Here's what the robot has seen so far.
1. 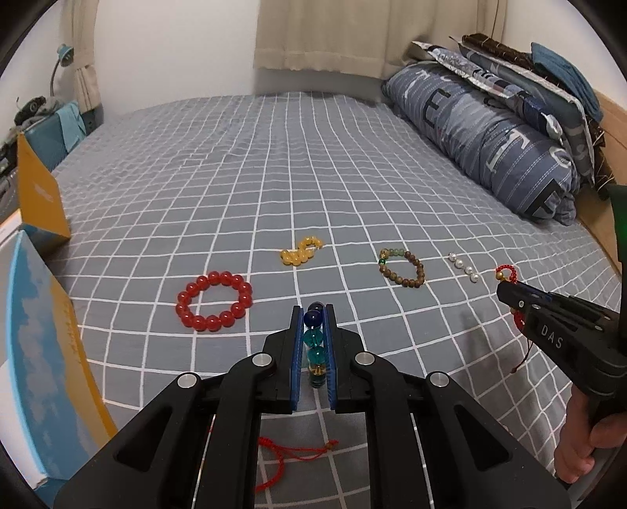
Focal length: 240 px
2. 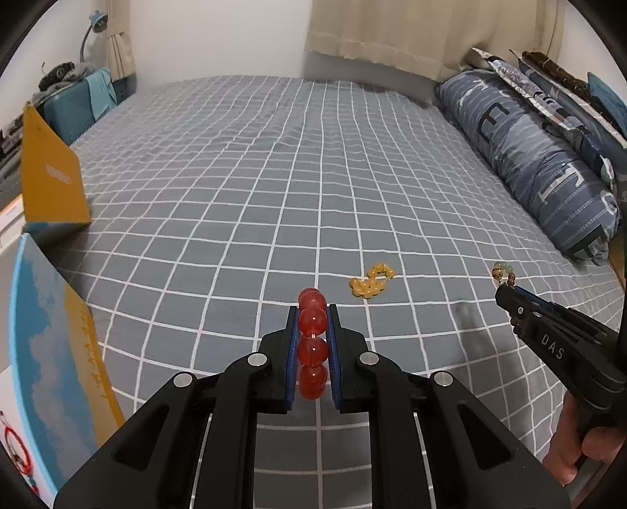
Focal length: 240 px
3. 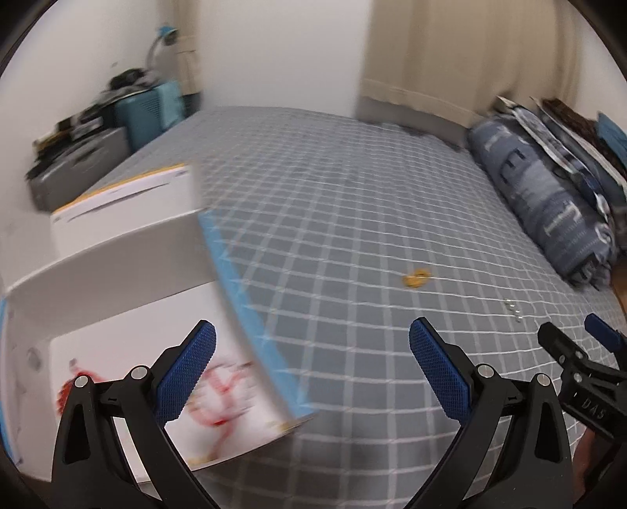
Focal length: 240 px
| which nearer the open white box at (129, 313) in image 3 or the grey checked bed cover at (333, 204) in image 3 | open white box |
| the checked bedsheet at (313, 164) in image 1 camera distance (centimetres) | 50 |
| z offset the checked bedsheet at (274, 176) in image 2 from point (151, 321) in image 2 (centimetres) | 19 |
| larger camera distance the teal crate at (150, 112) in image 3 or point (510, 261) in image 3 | teal crate at (150, 112) in image 3 |
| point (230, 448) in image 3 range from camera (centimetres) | 18 |
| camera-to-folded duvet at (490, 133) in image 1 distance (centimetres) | 44 |
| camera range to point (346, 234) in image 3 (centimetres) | 45 |
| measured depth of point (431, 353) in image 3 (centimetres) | 8 |
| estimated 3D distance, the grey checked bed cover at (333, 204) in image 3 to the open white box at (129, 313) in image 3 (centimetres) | 45 |
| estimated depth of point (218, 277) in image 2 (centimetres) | 23 |
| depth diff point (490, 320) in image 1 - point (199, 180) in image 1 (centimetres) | -19 |
